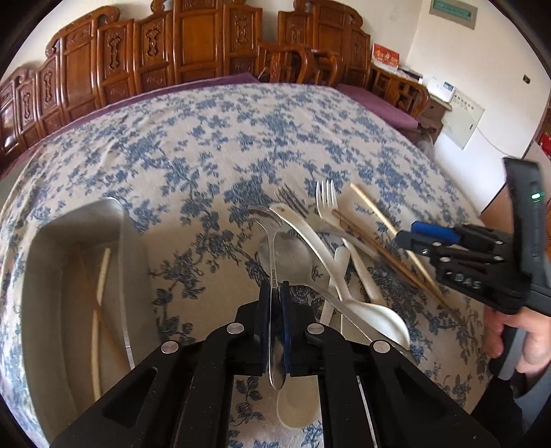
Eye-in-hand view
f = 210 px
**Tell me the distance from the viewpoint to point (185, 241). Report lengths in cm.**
18.2 centimeters.

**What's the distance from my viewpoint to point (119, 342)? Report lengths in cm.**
11.8 centimeters.

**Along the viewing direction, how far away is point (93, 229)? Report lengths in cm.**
14.3 centimeters.

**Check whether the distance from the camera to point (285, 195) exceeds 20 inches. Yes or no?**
No.

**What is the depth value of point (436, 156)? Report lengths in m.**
1.336 meters.

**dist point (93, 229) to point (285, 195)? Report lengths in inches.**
8.0 inches.

